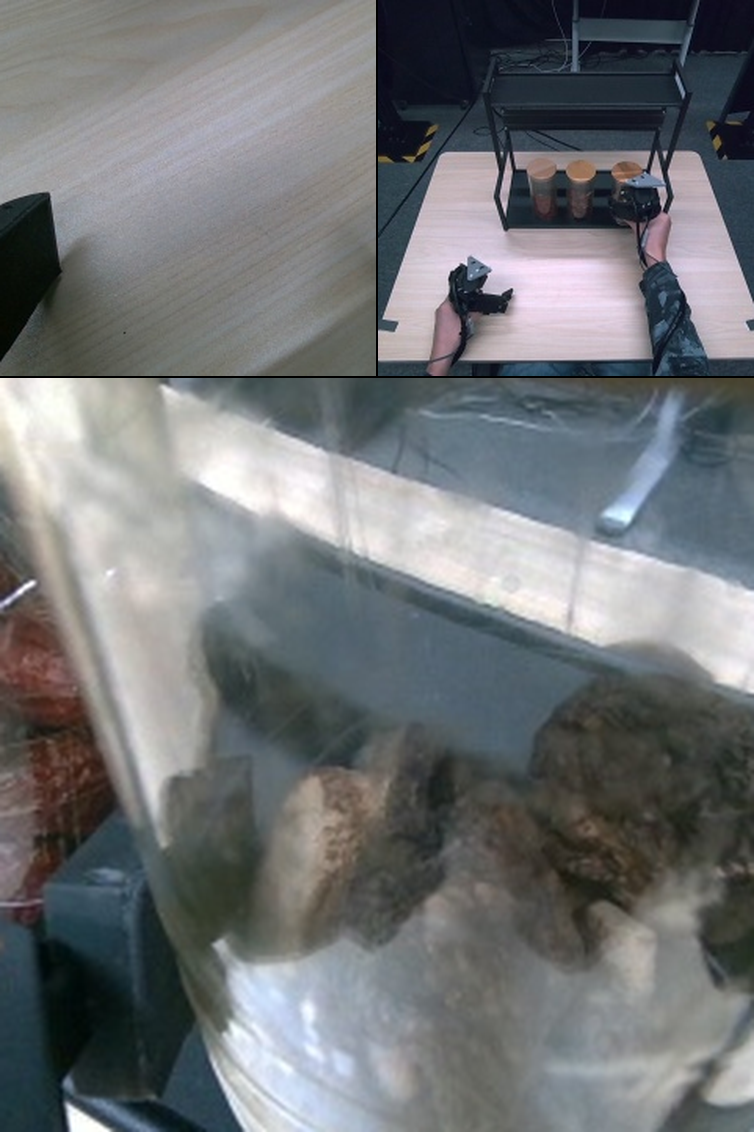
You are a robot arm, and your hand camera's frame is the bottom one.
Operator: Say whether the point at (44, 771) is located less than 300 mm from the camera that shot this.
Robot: Yes
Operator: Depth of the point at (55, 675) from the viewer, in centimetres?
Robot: Somewhere near 13.0 cm.
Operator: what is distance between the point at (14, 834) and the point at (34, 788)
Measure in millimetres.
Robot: 11 mm or so.
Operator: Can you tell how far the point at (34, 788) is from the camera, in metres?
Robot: 0.133 m from the camera.
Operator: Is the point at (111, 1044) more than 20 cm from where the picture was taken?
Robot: No
